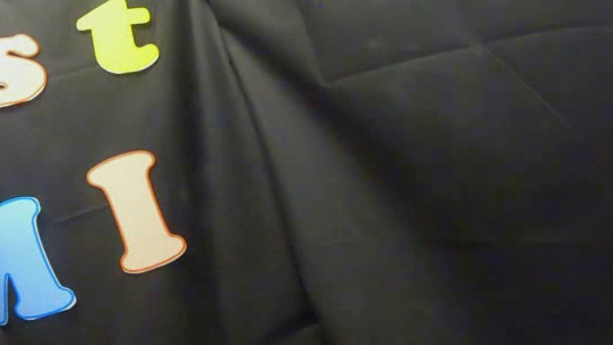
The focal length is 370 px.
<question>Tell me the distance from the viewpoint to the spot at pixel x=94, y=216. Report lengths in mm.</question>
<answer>664</answer>
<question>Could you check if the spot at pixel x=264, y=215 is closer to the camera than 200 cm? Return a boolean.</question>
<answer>True</answer>
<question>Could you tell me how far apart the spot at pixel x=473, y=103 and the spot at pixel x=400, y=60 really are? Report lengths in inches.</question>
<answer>6.0</answer>
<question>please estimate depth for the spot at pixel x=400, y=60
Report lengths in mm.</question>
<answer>619</answer>
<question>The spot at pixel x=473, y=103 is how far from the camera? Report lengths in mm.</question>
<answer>566</answer>
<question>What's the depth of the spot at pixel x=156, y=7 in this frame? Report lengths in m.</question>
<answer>0.851</answer>
